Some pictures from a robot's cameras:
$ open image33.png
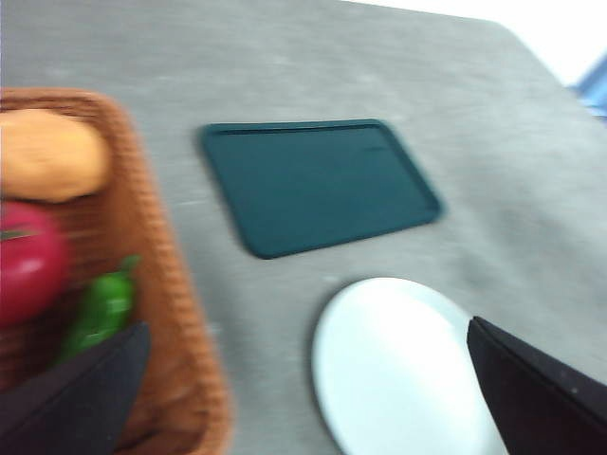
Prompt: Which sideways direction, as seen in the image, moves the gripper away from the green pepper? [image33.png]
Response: right

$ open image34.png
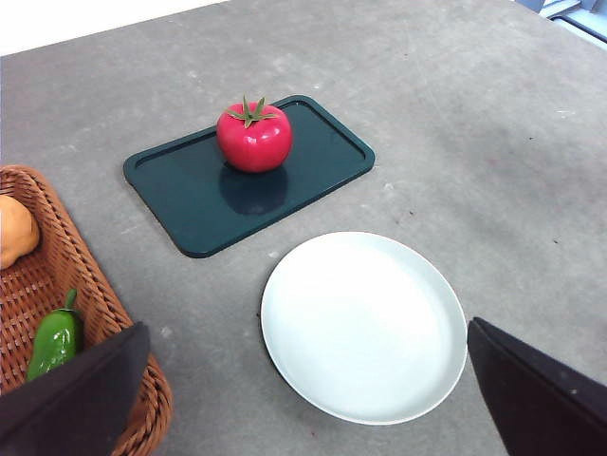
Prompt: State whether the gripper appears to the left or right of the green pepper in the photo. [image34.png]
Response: right

